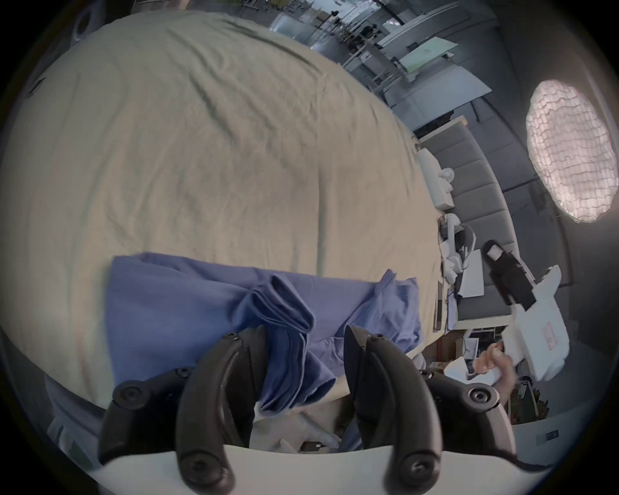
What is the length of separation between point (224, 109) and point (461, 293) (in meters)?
0.960

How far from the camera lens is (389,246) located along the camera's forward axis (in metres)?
0.353

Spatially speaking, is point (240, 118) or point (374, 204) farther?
point (374, 204)

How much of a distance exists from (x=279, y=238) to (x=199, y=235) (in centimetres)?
8.9

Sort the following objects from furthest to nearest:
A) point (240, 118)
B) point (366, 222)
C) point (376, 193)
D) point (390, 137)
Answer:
point (390, 137) > point (376, 193) > point (366, 222) > point (240, 118)

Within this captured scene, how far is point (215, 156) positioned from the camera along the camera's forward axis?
180 mm

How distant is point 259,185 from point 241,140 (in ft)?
0.236

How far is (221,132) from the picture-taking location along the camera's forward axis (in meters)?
0.189

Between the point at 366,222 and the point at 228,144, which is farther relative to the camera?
the point at 366,222

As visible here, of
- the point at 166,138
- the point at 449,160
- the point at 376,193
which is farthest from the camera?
the point at 449,160

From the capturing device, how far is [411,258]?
0.410 metres

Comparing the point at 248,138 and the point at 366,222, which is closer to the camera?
the point at 248,138

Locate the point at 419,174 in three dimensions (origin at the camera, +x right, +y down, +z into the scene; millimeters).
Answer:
(475, -322, 662)

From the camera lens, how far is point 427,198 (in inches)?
25.45

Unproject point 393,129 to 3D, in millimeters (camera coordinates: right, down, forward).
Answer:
(366, -522, 640)

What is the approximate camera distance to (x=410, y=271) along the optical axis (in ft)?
1.286

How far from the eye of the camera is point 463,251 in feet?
2.131

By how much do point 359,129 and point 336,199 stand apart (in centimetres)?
29.6

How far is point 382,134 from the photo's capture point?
1.723ft

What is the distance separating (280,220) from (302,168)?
99mm

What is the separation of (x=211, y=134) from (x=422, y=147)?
127.7cm

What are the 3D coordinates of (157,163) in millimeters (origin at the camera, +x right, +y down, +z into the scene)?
(-163, -92, 138)

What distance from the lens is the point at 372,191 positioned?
36.3 centimetres
